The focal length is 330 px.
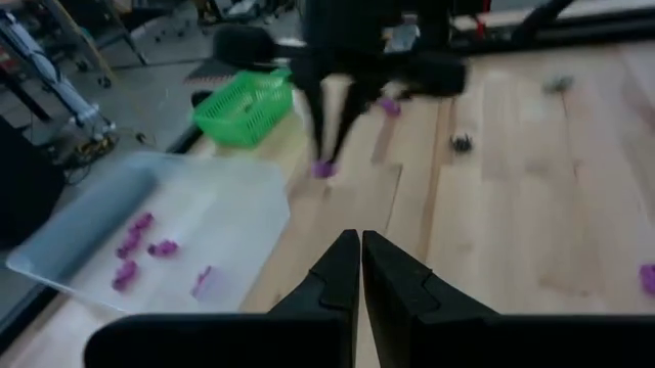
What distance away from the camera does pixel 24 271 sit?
33.4 cm

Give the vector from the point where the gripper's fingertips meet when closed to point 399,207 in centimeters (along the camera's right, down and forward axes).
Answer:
(6.4, 0.3, 24.7)

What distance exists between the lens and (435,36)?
0.56m

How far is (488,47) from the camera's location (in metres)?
0.54

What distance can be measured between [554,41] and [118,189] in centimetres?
67.0

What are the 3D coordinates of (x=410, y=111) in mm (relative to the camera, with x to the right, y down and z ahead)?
(117, -109, 480)

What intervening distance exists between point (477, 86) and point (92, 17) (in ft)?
15.34

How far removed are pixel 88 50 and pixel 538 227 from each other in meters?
4.69

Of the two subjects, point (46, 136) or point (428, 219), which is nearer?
point (428, 219)

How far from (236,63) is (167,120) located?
2.81 metres

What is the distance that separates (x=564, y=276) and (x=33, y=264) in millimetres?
521

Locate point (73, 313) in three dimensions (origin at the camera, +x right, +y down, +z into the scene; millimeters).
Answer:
(-281, 138, 358)

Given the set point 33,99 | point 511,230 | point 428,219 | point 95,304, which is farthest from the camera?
point 33,99

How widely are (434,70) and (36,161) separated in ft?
9.04

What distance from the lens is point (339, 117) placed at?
26.1 centimetres

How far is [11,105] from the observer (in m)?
3.25

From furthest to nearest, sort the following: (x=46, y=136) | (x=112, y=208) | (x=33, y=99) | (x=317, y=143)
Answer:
(x=33, y=99), (x=46, y=136), (x=112, y=208), (x=317, y=143)

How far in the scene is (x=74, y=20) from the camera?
359.5cm

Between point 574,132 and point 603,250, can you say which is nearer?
point 603,250

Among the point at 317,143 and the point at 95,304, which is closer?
the point at 317,143

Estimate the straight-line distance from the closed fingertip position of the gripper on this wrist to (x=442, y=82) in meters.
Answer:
0.17

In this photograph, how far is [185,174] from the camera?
0.43 m

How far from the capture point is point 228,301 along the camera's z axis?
32.1 cm

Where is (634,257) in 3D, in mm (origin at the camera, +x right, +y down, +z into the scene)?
(242, 56, 261)

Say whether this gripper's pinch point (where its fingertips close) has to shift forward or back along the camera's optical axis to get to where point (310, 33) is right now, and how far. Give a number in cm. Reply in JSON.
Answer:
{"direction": "forward", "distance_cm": 12.8}

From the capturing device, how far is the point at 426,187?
14.48 inches

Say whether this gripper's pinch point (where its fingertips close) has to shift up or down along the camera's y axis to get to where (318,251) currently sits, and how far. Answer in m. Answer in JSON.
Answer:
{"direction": "down", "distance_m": 0.048}
